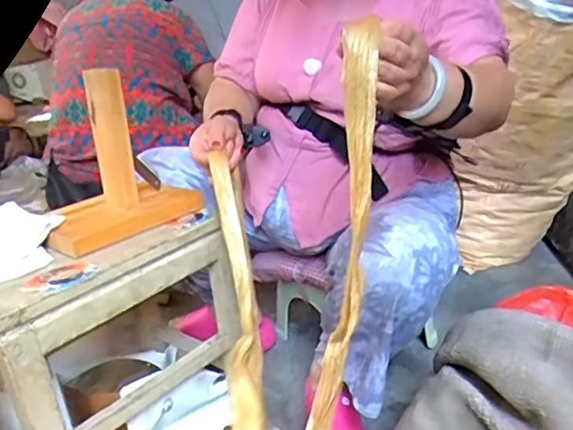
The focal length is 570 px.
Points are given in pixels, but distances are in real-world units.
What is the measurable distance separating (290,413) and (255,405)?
1.554 feet

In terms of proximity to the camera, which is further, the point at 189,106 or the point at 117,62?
the point at 189,106

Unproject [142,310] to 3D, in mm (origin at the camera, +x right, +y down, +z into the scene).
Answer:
(-255, 170, 1011)

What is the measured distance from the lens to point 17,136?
176.4cm

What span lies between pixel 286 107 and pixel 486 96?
0.398 metres

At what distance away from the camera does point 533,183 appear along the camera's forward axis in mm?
1412

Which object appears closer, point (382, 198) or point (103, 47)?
point (382, 198)

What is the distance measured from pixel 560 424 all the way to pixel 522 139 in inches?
33.00

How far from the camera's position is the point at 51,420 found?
65.2cm

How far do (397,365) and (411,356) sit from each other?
3.6 centimetres

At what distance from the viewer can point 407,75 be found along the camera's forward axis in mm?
560

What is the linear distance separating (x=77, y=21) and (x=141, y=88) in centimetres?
24.7

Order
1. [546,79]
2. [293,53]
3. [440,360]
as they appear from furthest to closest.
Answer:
[546,79] > [293,53] > [440,360]

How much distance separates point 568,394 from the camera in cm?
66.1

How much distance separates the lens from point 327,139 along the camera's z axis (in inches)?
36.32

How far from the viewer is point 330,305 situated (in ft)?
2.791

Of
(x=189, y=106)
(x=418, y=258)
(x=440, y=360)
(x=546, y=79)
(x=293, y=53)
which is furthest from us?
(x=189, y=106)

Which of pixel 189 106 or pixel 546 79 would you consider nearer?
pixel 546 79

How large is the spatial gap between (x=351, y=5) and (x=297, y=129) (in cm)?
22.1

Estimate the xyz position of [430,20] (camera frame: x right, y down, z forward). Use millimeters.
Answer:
(210, -284, 831)

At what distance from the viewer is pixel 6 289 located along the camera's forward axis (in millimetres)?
652

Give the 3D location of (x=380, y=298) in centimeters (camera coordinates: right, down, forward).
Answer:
(12.2, 10.7, 73.6)

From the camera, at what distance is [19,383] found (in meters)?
0.618
